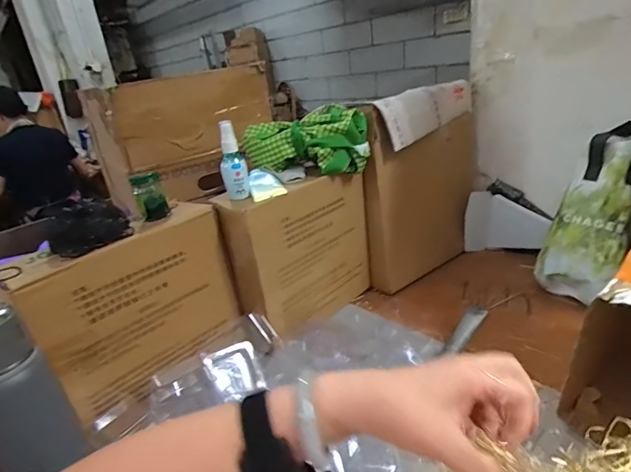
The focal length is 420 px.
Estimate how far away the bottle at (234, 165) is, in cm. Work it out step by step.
Endpoints: (227, 120), (237, 200)
Real size: about 12.4 cm
Size in the image = sqrt((237 - 227)^2 + (200 - 120)^2) = 81 px
Distance = focal length * real size / size in the image = 420 * 12.4 / 81 = 64.3 cm
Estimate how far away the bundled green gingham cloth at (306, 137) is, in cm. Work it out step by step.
Endpoints: (242, 146), (367, 137)
Real size: about 22.4 cm
Size in the image = sqrt((367 - 242)^2 + (146 - 137)^2) = 125 px
Distance = focal length * real size / size in the image = 420 * 22.4 / 125 = 75.3 cm
